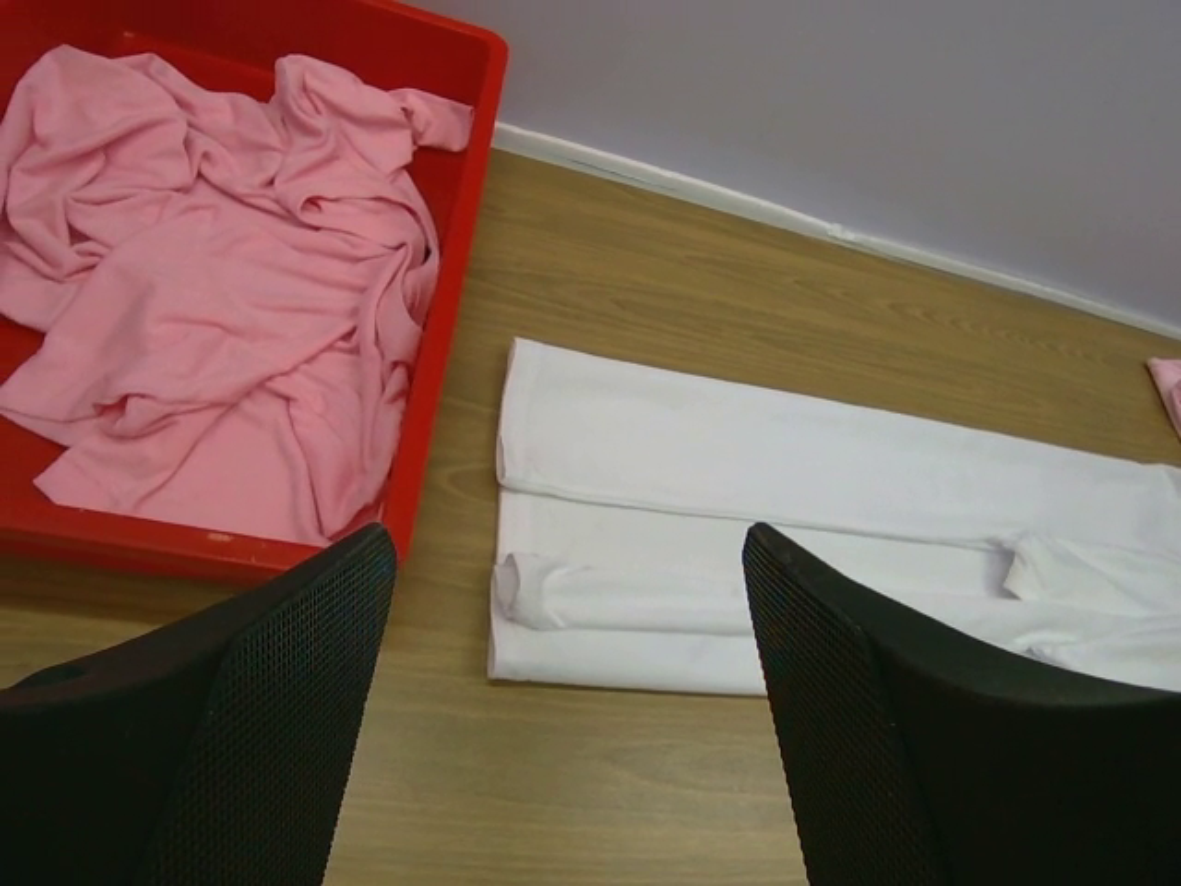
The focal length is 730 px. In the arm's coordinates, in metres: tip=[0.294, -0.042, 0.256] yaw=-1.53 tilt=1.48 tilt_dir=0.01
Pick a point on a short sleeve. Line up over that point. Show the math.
Short sleeve: pixel (524, 587)
Spot straight below the gripper: (432, 767)
Offset right in the picture ≈ 0.034 m
Offset up in the picture ≈ 0.084 m
Picture right, in the arm's axes = (cos(yaw), sin(yaw)) = (cos(-1.53), sin(-1.53)) = (0.041, -0.999)
Picture up, in the arm's axes = (-sin(yaw), cos(yaw)) = (0.999, 0.041)
Move = offset right · picture right + offset up · picture up = 0.034 · (0.041, -0.999) + 0.084 · (0.999, 0.041) = (0.085, -0.031) m
Goal = tip + move = (0.294, -0.042) + (0.085, -0.031) = (0.379, -0.073) m
Length of the move = √(0.085² + (-0.031)²) = 0.090 m
Lined up before moving (within 0.02 m)? 0.090 ≥ 0.02, so no
